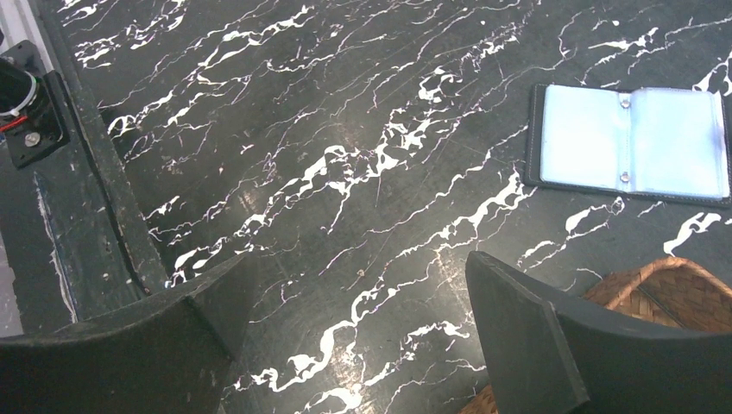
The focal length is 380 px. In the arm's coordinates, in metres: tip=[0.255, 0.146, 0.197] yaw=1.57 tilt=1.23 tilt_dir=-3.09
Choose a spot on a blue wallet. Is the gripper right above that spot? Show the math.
Blue wallet: pixel (634, 142)
Going straight down, the gripper lands at: (391, 305)
Offset right in the picture: about 0.216 m
Offset up in the picture: about 0.127 m
Picture right, in the arm's axes = (cos(yaw), sin(yaw)) = (cos(1.57), sin(1.57)) = (0.001, 1.000)
Picture up, in the arm's axes = (-sin(yaw), cos(yaw)) = (-1.000, 0.001)
Move = offset right * picture right + offset up * picture up = 0.216 * (0.001, 1.000) + 0.127 * (-1.000, 0.001) = (-0.127, 0.216) m
Goal = tip + move = (0.255, 0.146) + (-0.127, 0.216) = (0.128, 0.362) m
Length of the move = sqrt((-0.127)^2 + 0.216^2) = 0.251 m
Lined up (within 0.02 m)? 0.251 >= 0.02, so no
